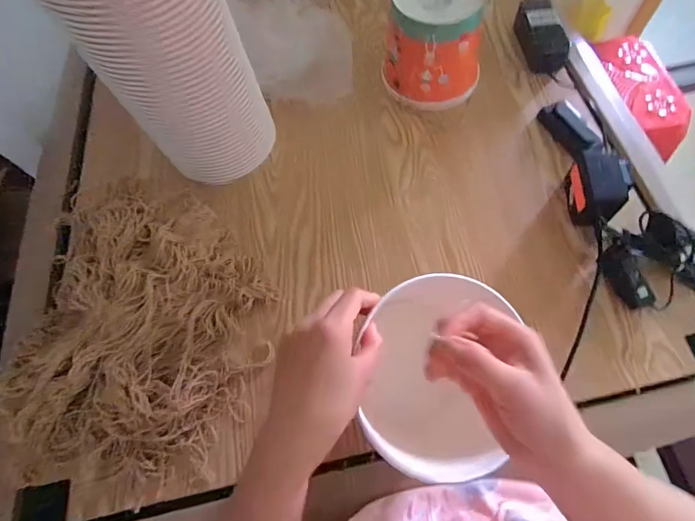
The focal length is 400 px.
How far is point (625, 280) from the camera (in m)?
0.477
